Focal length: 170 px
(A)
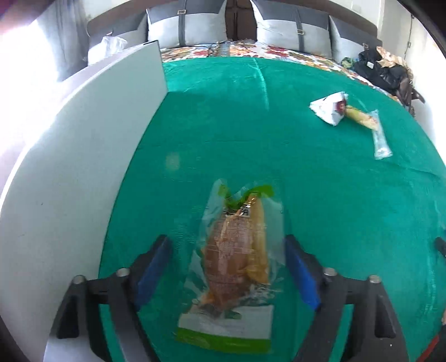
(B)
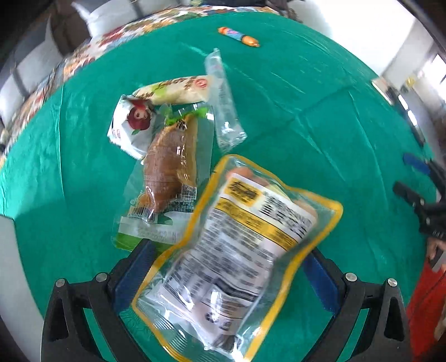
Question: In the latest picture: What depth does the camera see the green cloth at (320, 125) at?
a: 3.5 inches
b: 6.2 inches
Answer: b

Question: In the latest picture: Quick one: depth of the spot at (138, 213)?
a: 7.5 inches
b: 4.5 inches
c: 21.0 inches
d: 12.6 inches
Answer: b

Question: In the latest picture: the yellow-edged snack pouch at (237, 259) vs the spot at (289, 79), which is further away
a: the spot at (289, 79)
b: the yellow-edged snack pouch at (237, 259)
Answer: a

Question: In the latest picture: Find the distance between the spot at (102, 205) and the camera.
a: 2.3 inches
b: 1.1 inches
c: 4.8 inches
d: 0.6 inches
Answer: c

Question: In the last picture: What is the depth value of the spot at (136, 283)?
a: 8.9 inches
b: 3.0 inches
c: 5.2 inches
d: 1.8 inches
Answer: b

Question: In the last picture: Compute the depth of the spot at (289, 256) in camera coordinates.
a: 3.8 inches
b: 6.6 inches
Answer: a

